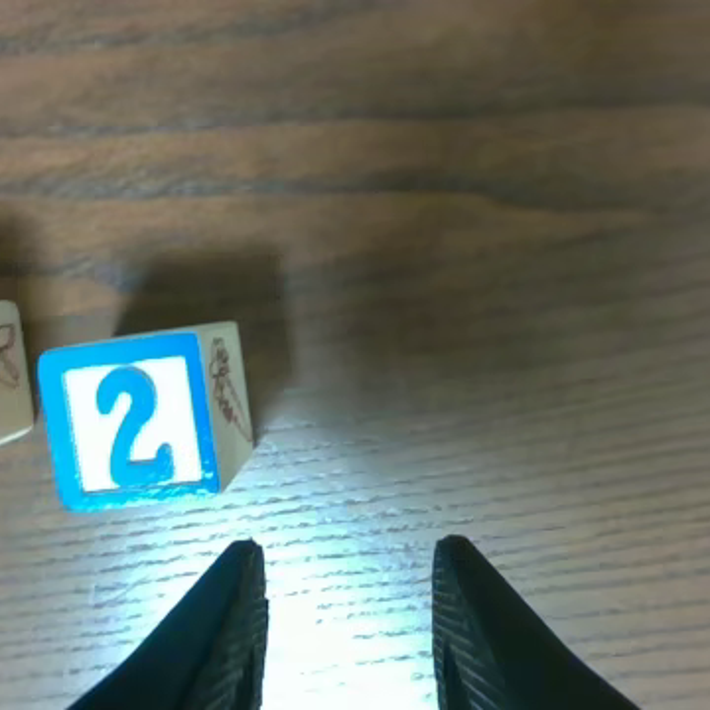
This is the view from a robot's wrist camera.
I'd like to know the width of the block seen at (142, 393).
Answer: about 4 cm
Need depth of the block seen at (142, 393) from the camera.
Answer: about 11 cm
